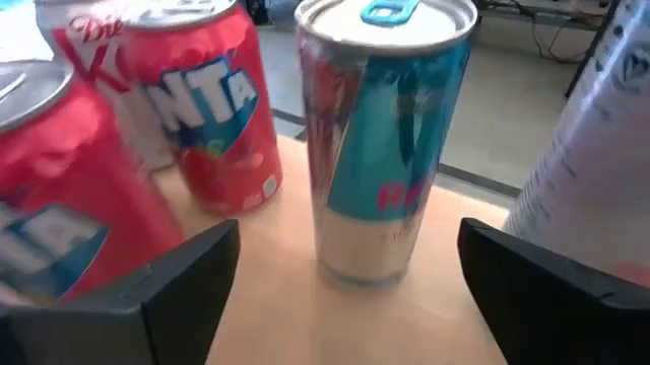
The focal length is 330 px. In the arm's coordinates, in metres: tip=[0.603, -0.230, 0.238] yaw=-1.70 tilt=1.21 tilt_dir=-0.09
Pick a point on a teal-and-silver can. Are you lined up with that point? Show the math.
Teal-and-silver can: pixel (381, 132)
Going straight down, the gripper lands at: (360, 332)
Offset right in the image ≈ 0.011 m
Offset up in the image ≈ 0.016 m
Image right, in the arm's axes = (cos(yaw), sin(yaw)) = (cos(-1.70), sin(-1.70)) = (-0.129, -0.992)
Image up, in the arm's axes = (-sin(yaw), cos(yaw)) = (0.992, -0.129)
Move = offset right × image right + offset up × image up = 0.011 × (-0.129, -0.992) + 0.016 × (0.992, -0.129) = (0.014, -0.013) m
Goal = tip + move = (0.603, -0.230) + (0.014, -0.013) = (0.617, -0.243) m
Length of the move = √(0.014² + (-0.013)²) = 0.019 m
Lined up (within 0.02 m)? 0.019 < 0.02, so yes
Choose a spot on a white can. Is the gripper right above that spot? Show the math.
White can: pixel (588, 173)
Going straight down, the gripper lands at: (360, 332)
Offset right in the image ≈ 0.066 m
Offset up in the image ≈ -0.002 m
Image right, in the arm's axes = (cos(yaw), sin(yaw)) = (cos(-1.70), sin(-1.70)) = (-0.129, -0.992)
Image up, in the arm's axes = (-sin(yaw), cos(yaw)) = (0.992, -0.129)
Move = offset right × image right + offset up × image up = 0.066 × (-0.129, -0.992) + (-0.002) × (0.992, -0.129) = (-0.010, -0.065) m
Goal = tip + move = (0.603, -0.230) + (-0.010, -0.065) = (0.593, -0.295) m
Length of the move = √((-0.010)² + (-0.065)²) = 0.066 m
Lined up (within 0.02 m)? 0.066 ≥ 0.02, so no
